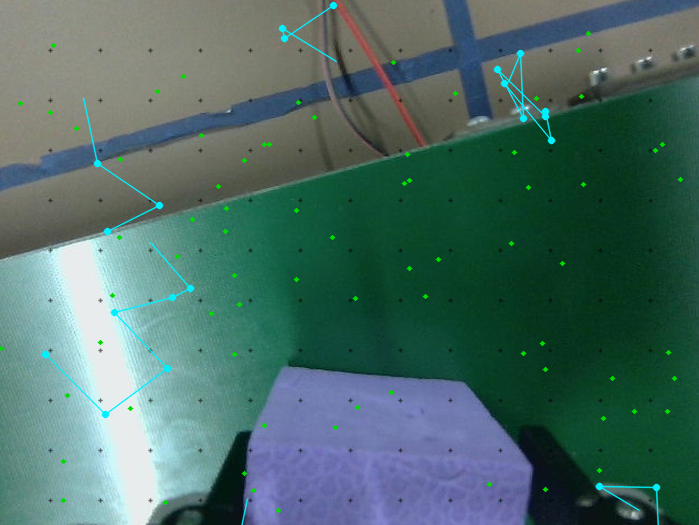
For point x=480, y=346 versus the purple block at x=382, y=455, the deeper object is point x=480, y=346.
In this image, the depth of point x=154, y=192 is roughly 23.3 cm.
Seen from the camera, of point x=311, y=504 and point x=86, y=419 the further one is point x=86, y=419.
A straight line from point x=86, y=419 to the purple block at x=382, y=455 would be 10.0 cm long.
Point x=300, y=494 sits 11.5 cm from the camera.
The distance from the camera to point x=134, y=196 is 23.3 cm.
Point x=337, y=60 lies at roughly 22.4 cm from the camera.
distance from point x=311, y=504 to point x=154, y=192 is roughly 16.6 cm
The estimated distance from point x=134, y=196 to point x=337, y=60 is 11.0 cm.
